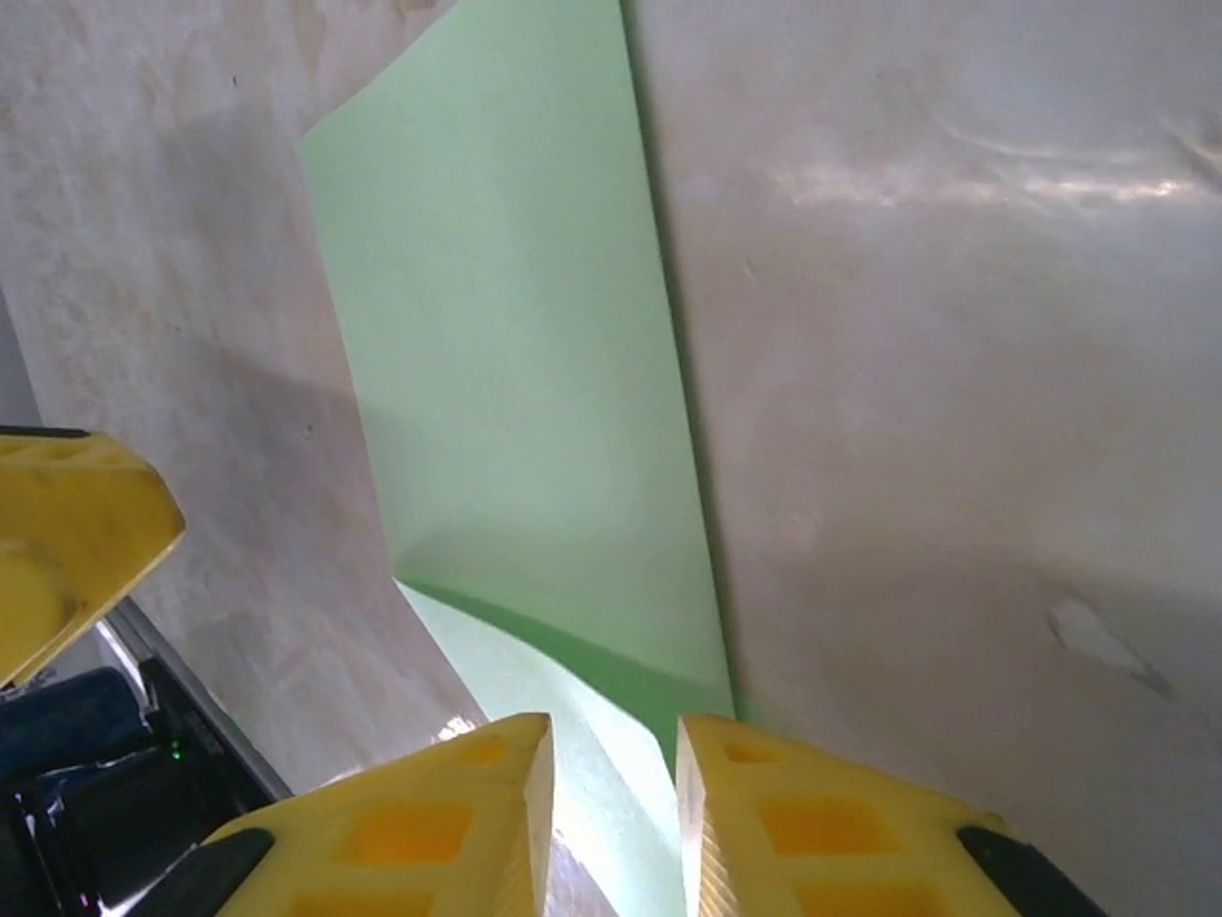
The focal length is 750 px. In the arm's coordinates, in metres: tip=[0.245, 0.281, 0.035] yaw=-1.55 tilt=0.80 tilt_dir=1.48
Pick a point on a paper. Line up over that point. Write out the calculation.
Paper: pixel (482, 190)
Going straight down, the gripper lands at: (738, 664)
Error right in the picture ≈ -0.054 m
Error up in the picture ≈ 0.065 m
Picture right, in the arm's axes = (cos(yaw), sin(yaw)) = (cos(-1.55), sin(-1.55)) = (0.021, -1.000)
Picture up, in the arm's axes = (-sin(yaw), cos(yaw)) = (1.000, 0.021)
Move = error right × picture right + error up × picture up = -0.054 × (0.021, -1.000) + 0.065 × (1.000, 0.021) = (0.064, 0.055) m
Target = tip + move = (0.245, 0.281) + (0.064, 0.055) = (0.309, 0.336) m
Distance to move = √(0.064² + 0.055²) = 0.084 m
Already lined up (within 0.02 m)? 0.084 ≥ 0.02, so no
